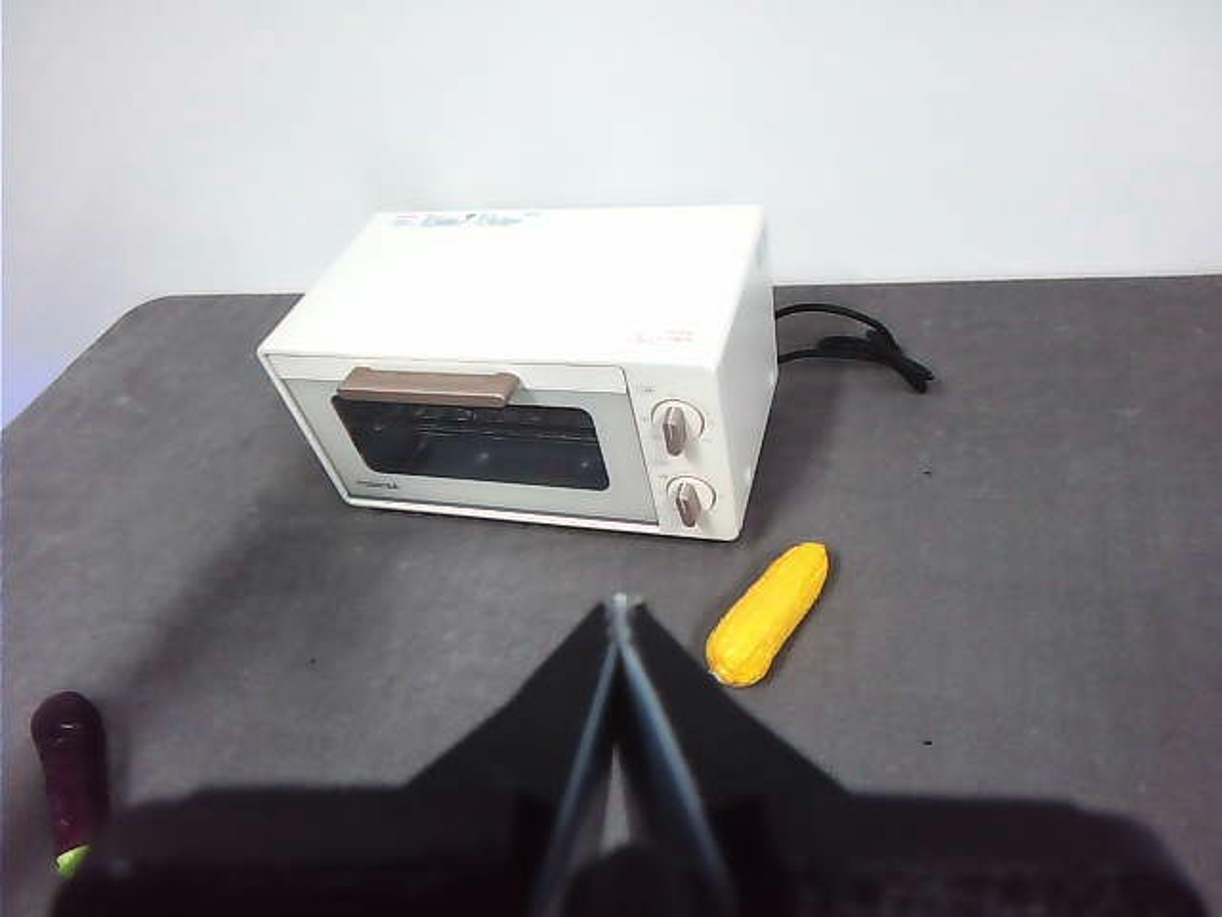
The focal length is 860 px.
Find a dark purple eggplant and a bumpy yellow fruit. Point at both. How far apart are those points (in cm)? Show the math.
Dark purple eggplant: pixel (65, 725), depth ≈ 62.9 cm
Bumpy yellow fruit: pixel (757, 625), depth ≈ 59.6 cm
Offset in the image plane ≈ 50.5 cm
Depth offset = 62.9 - 59.6 = 3.3 cm
Distance = sqrt(offset in the image plane^2 + depth offset^2) = sqrt(50.5^2 + 3.3^2) = 50.6 cm
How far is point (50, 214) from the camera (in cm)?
110.3
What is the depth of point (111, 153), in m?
1.02
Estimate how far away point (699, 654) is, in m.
0.63
